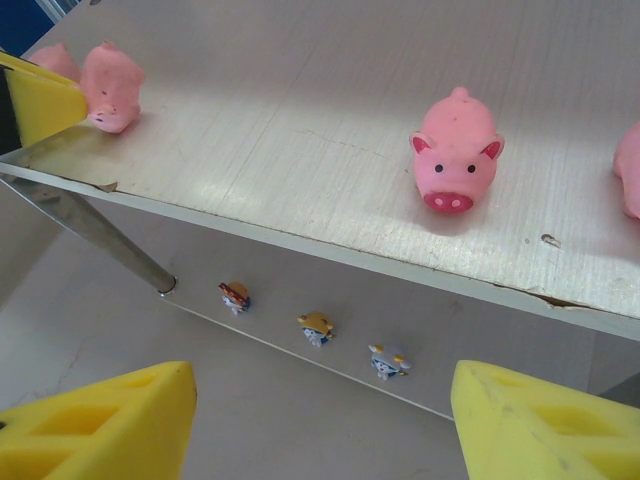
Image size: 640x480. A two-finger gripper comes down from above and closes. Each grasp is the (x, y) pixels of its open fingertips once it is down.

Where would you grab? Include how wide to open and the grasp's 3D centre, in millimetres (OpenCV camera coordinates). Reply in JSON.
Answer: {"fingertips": [[224, 314], [254, 284]], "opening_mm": 49, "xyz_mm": [-93, 70, 467]}

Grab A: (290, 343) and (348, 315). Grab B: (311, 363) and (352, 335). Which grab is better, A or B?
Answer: A

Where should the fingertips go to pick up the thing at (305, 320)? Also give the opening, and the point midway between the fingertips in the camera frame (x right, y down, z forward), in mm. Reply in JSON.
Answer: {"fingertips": [[302, 346], [338, 318]], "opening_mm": 49, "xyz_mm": [3, 101, 430]}

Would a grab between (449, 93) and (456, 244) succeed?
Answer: Yes

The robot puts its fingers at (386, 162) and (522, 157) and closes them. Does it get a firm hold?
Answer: Yes

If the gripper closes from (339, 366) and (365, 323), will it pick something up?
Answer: No

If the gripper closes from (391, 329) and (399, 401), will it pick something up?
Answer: Yes

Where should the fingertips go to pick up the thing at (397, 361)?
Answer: [[390, 387], [391, 341]]

